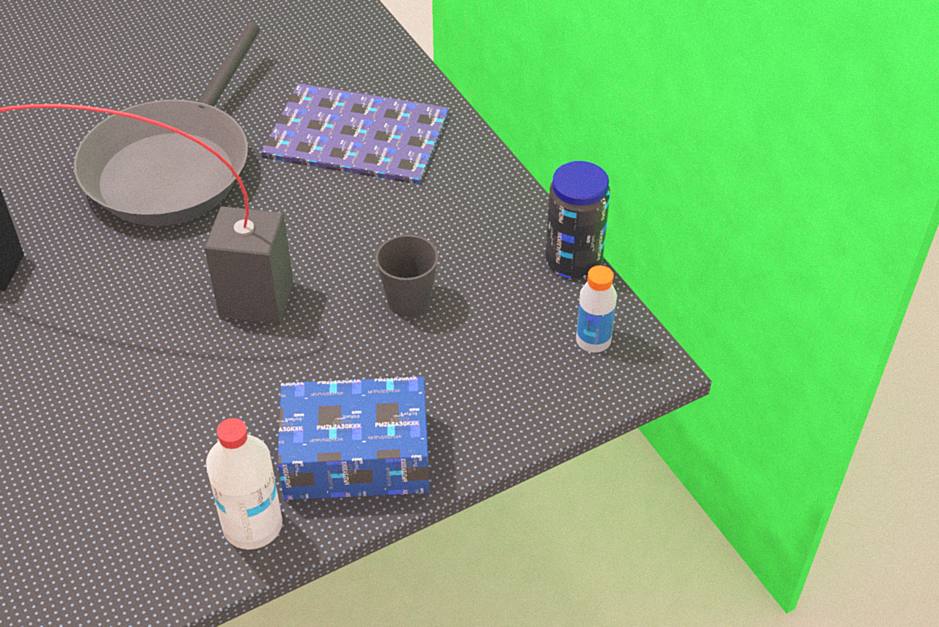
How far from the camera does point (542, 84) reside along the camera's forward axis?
2.431 meters

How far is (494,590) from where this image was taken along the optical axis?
237.9 centimetres

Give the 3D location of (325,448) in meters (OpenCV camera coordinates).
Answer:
(-0.161, 0.151, 1.478)

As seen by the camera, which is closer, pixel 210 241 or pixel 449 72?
pixel 210 241

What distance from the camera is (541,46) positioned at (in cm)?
237.7

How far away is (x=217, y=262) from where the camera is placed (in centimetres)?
162.4

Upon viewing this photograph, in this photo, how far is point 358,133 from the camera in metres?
1.927

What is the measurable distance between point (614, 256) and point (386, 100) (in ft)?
2.087

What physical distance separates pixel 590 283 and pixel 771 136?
43.5 centimetres

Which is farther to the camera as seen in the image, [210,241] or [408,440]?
[210,241]

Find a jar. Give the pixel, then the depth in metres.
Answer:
(576, 219), 1.662 metres

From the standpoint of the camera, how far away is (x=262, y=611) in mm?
2350

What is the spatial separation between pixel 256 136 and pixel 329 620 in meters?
0.899

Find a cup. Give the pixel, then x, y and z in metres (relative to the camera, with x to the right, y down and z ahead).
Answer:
(407, 264), at (-0.080, -0.063, 1.715)

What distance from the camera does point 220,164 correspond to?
189.2 cm

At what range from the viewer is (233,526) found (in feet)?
4.733

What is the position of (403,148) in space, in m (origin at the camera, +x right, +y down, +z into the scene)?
(-0.096, -0.237, 1.905)

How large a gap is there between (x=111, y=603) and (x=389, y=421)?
14.20 inches

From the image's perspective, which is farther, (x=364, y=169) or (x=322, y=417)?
(x=364, y=169)
